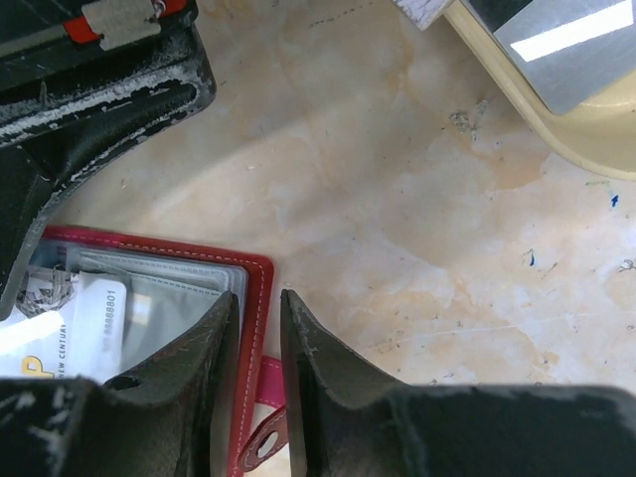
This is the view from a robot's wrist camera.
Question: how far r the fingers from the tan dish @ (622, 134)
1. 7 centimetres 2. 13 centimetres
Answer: 2

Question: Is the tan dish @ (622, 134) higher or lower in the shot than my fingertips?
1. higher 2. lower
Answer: 1

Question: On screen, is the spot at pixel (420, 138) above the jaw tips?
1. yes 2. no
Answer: 1

